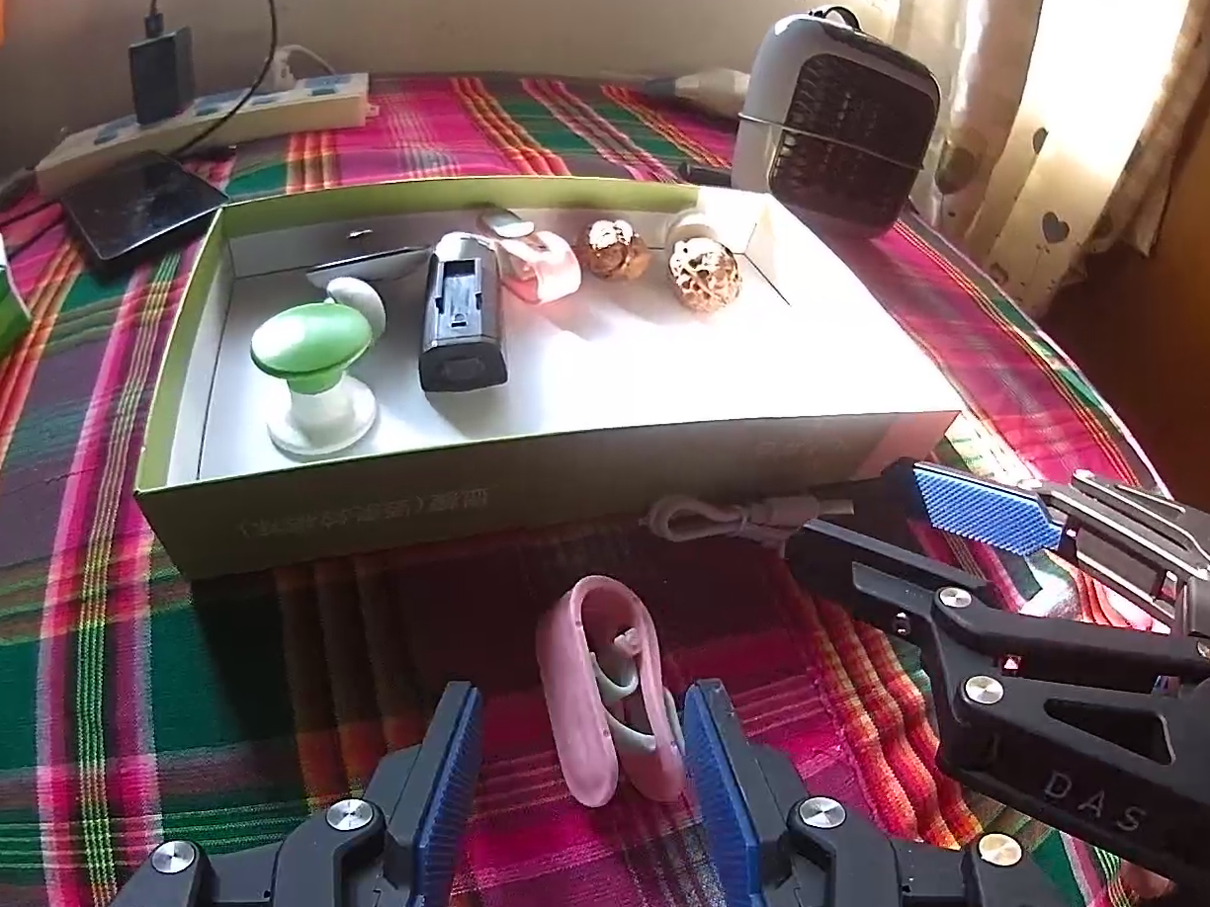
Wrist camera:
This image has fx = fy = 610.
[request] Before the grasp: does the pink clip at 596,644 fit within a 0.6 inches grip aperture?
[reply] No
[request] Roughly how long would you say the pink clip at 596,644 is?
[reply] 1.8 inches
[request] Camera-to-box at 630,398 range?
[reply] 7.7 inches
